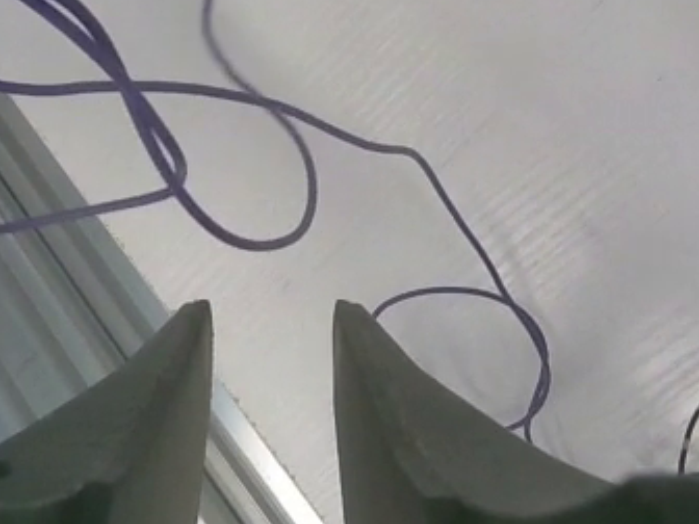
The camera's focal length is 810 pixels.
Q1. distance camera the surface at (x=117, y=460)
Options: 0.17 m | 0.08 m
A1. 0.08 m

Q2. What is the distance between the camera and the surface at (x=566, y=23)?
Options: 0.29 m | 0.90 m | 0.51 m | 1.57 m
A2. 0.29 m

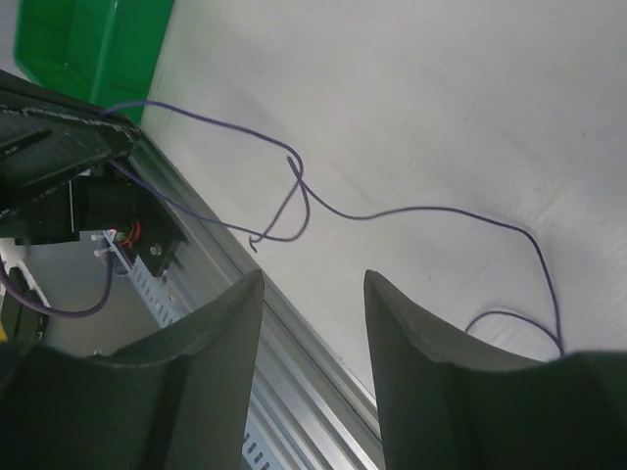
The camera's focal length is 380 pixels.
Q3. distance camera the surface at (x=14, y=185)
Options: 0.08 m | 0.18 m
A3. 0.18 m

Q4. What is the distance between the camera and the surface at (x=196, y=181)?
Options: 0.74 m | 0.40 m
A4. 0.40 m

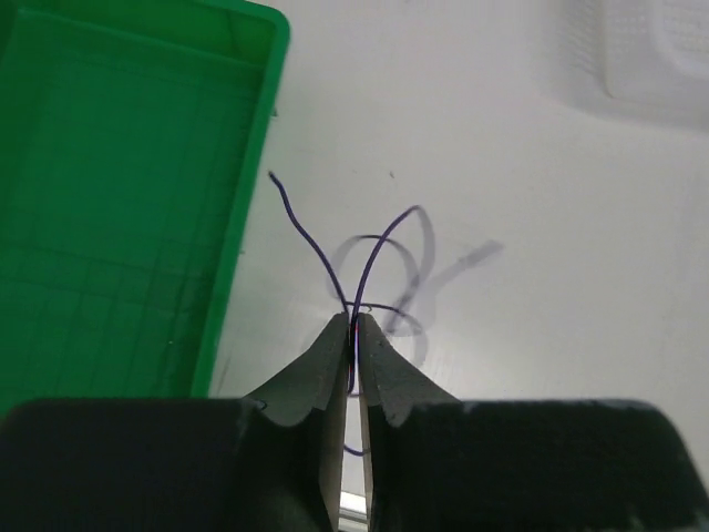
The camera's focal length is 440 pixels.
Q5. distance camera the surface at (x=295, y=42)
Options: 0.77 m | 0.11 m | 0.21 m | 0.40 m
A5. 0.40 m

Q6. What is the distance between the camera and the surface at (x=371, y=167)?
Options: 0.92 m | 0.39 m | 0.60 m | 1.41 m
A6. 0.39 m

